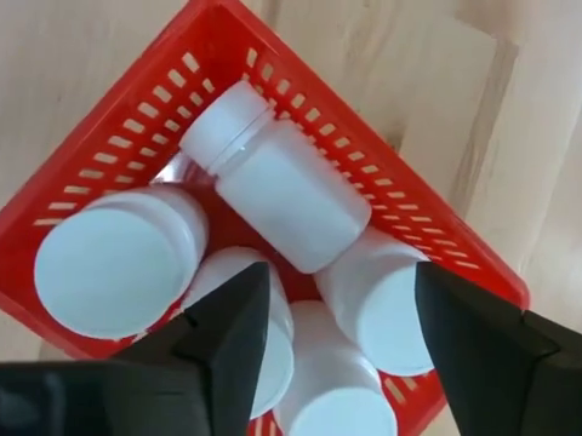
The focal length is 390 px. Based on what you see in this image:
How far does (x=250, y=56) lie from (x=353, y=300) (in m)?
0.08

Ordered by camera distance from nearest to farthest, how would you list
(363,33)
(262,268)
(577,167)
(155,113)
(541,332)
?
(541,332), (262,268), (155,113), (363,33), (577,167)

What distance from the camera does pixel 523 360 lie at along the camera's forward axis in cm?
6.1

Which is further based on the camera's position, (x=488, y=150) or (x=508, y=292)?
(x=488, y=150)

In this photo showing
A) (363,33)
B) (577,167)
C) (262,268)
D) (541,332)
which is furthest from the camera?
(577,167)

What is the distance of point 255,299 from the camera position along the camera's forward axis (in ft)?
0.28

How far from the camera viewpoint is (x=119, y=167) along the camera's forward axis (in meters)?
0.14

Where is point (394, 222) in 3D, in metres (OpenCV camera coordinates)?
(0.040, 0.002, 0.151)

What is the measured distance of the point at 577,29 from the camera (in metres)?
0.18

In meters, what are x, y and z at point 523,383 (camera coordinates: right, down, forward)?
(0.037, 0.026, 0.061)

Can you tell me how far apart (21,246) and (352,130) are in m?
0.10

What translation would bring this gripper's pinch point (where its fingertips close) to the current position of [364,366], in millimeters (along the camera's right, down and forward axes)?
(6, 28, 15)

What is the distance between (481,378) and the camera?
0.07 meters

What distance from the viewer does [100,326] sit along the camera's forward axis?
10.7 cm

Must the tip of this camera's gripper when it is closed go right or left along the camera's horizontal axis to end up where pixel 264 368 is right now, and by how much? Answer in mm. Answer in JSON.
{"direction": "left", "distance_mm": 24}

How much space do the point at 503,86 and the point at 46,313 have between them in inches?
8.11

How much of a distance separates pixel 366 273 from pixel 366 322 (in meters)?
0.01

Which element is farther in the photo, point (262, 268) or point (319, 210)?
point (319, 210)

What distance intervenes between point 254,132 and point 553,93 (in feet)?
0.51

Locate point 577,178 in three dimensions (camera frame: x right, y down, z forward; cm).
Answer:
(14.8, -2.0, 19.4)

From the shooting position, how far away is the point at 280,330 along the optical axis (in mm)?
111

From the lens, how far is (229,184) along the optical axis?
132 millimetres

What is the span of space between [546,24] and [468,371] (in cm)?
18.2

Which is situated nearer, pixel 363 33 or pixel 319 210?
pixel 319 210

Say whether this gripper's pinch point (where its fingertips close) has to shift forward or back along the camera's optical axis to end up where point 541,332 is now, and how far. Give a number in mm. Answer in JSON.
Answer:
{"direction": "back", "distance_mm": 44}

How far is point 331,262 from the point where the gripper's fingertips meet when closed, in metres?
0.03

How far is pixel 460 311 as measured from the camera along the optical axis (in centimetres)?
8.0
